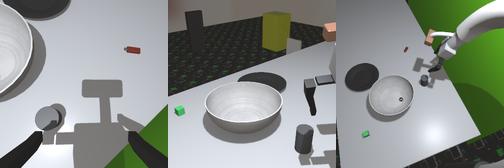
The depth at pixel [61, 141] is 23.2 cm.
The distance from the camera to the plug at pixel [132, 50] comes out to 29.8 cm.
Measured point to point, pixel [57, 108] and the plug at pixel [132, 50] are 22.9 cm apart.
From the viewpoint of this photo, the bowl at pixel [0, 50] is 27.0 cm away.
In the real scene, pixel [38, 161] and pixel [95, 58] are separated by 24.3 cm, point to point.
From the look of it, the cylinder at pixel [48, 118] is 18.9 cm from the camera.
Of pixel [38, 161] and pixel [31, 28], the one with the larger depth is pixel [31, 28].
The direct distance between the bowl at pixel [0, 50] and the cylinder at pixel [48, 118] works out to 20.0 cm.
